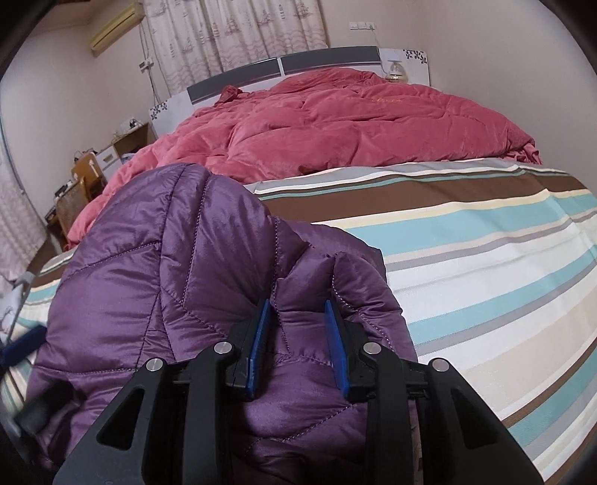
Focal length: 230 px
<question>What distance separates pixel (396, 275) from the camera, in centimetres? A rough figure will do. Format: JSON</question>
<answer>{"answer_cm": 17}</answer>
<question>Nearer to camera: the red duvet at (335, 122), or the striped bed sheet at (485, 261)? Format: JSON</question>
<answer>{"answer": "striped bed sheet"}</answer>
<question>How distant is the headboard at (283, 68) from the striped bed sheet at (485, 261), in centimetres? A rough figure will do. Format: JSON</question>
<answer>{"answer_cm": 224}</answer>
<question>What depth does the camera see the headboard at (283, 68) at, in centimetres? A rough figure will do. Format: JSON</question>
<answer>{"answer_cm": 162}</answer>
